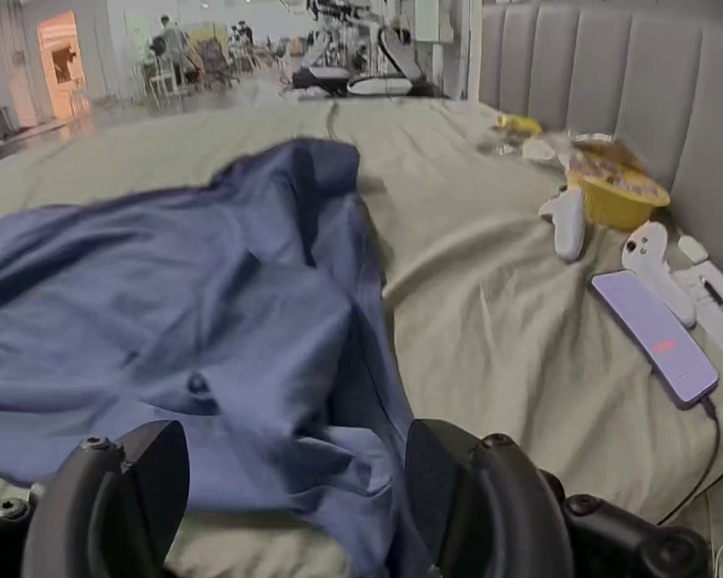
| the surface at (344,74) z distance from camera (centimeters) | 348.7 |
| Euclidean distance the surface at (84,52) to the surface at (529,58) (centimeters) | 788.9 |
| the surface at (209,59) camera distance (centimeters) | 513.8 |
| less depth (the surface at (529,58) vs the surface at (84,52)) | surface at (529,58) |
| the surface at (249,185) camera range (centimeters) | 38.0 |
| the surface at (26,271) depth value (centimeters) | 25.5 |
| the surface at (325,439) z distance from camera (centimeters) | 17.3 |
